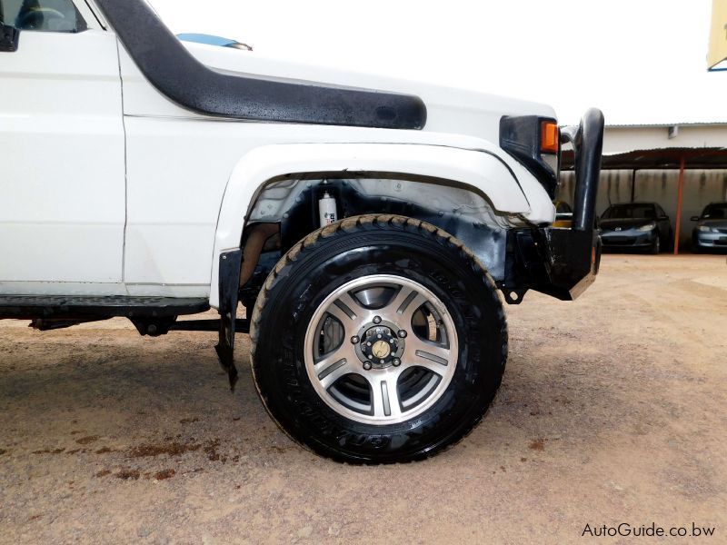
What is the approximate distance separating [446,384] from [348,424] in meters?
0.44

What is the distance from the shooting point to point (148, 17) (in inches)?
81.1

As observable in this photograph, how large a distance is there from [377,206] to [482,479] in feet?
4.48

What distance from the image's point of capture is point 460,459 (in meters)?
2.26

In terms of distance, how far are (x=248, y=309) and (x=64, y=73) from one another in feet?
4.72

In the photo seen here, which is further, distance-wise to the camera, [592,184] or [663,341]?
[663,341]

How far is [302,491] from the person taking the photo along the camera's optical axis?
6.55 feet

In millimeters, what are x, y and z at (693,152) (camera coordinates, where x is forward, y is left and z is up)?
(15500, -9760, 3557)

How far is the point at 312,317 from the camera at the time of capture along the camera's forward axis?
82.8 inches

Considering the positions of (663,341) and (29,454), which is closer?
(29,454)

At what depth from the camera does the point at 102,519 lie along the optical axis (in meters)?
1.81

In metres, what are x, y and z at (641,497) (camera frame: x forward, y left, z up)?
(1.96, -1.03, -0.84)

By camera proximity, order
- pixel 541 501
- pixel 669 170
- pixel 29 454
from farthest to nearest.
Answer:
1. pixel 669 170
2. pixel 29 454
3. pixel 541 501

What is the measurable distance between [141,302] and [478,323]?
4.62 feet

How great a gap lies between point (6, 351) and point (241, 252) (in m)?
2.91

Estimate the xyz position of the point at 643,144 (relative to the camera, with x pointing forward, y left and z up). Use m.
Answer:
(16.11, -8.61, 3.92)

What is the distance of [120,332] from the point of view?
4.57m

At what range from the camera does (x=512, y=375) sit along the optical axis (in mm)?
3467

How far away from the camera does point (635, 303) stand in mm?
6070

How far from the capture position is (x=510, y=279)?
2732mm

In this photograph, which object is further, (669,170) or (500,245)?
(669,170)

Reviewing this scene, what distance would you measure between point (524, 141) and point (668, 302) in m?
4.82

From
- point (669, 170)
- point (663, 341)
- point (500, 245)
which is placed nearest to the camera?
point (500, 245)
